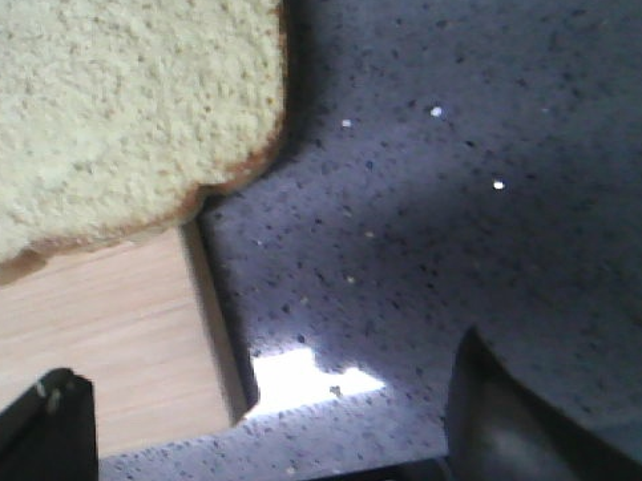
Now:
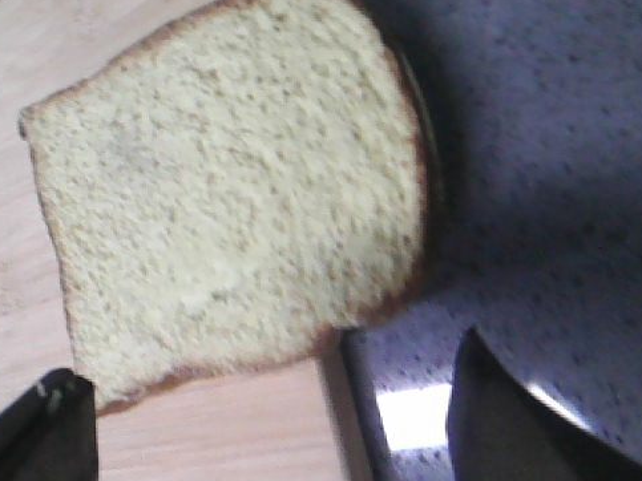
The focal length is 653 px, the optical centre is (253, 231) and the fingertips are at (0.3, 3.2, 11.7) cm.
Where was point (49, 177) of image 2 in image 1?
out of view
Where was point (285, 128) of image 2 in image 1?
out of view
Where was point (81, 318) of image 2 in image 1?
out of view
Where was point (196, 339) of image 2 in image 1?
[56, 210]
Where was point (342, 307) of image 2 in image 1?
[209, 165]
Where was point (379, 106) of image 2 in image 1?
out of view
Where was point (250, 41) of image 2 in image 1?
out of view
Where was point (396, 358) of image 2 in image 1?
[249, 229]
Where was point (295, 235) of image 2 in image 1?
[163, 101]
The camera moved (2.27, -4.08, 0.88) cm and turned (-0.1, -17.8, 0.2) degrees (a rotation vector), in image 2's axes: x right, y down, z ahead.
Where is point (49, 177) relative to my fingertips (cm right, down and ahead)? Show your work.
Same point in image 1: out of view, so can't triangulate
Depth by eye ~ 24.6 cm
Right of the camera = (x - centre x) * depth / focal length = (49 - 253) * 24.6 / 653 = -7.7 cm
Down from the camera = (y - centre y) * depth / focal length = (177 - 231) * 24.6 / 653 = -2.0 cm
Offset = (right, down, depth) - fingertips = (-7.7, -2.0, 24.6) - (0.3, 3.2, 11.7) = (-8.0, -5.2, 12.9) cm
Would the fingertips close on that exact spot? no
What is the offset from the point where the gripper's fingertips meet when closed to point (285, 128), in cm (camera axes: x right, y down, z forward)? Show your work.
Same point in image 1: out of view, so can't triangulate
Depth by eye ~ 19.0 cm
Right of the camera = (x - centre x) * depth / focal length = (285 - 253) * 19.0 / 653 = 0.9 cm
Down from the camera = (y - centre y) * depth / focal length = (128 - 231) * 19.0 / 653 = -3.0 cm
Offset = (right, down, depth) - fingertips = (0.9, -3.0, 19.0) - (0.3, 3.2, 11.7) = (0.6, -6.2, 7.3) cm
Would the fingertips close on that exact spot? no
